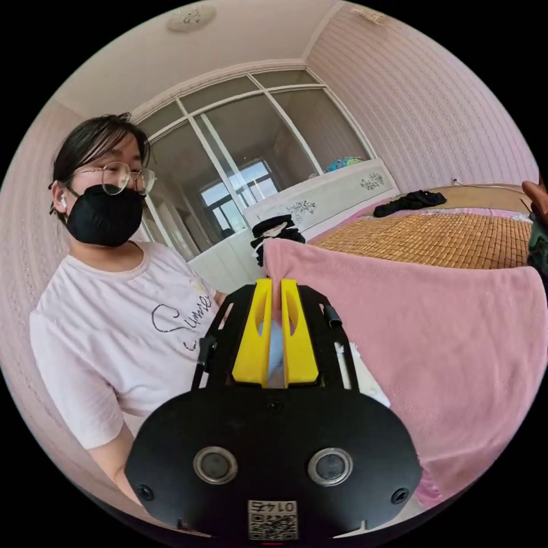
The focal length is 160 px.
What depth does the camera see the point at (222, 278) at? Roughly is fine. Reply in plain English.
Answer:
Close to 5 ft.
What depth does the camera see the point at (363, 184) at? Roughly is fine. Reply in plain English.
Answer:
Close to 5 ft.
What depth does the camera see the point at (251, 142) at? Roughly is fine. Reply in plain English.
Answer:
Close to 5 ft.
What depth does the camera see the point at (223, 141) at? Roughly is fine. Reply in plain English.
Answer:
Close to 4 ft.
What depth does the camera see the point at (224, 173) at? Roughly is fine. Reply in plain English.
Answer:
Close to 5 ft.
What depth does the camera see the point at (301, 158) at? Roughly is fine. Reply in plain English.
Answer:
Close to 5 ft.
